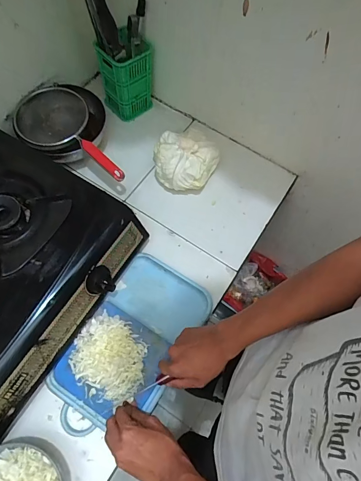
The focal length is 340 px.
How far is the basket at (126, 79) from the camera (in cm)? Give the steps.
Edges: (120, 27), (136, 117)
Physical size ~ 22.4 cm
Size in pixels = sqrt((136 - 120)**2 + (117 - 27)**2) = 91 px
Distance from the camera = focal length * physical size / size in pixels = 340 * 22.4 / 91 = 83.7 cm
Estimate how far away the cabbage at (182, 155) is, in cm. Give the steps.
Edges: (153, 159), (219, 159)
Physical size ~ 15.3 cm
Size in pixels = 219 - 153 = 66 px
Distance from the camera = focal length * physical size / size in pixels = 340 * 15.3 / 66 = 78.8 cm
